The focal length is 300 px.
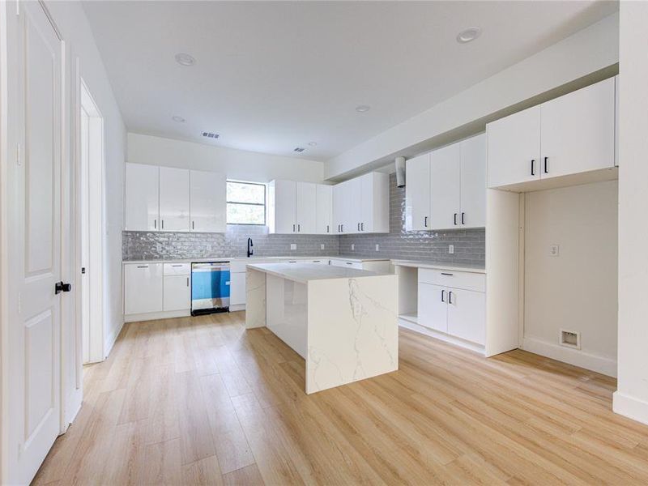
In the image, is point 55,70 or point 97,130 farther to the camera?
point 97,130

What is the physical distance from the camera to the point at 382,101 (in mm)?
3542

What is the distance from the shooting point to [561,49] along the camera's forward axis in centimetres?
249

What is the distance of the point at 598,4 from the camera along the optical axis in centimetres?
212

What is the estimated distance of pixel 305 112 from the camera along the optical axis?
3826 mm

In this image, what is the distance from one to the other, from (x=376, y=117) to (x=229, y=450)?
3.90 m

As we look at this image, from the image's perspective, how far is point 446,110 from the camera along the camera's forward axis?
3.49 meters

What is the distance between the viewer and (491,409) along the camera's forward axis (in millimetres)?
2054

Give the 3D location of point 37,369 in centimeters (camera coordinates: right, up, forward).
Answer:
(-141, -62, 143)

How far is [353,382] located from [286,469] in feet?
3.44

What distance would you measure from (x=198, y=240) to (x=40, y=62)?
3829 mm

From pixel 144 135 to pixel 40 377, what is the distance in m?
4.23

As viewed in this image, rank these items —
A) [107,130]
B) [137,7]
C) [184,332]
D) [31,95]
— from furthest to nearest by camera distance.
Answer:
[184,332] > [107,130] > [137,7] > [31,95]

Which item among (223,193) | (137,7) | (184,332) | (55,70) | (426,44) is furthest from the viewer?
(223,193)

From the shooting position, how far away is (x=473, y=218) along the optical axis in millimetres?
3350

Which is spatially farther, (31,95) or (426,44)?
(426,44)

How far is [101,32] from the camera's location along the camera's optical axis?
2363mm

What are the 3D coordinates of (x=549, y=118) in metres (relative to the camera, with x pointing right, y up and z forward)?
(1.89, 1.04, 2.52)

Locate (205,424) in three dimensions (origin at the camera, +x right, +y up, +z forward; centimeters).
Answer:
(-74, -113, 183)

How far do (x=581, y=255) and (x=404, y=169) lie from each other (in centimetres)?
248

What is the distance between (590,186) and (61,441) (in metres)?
4.38

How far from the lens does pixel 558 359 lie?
292cm
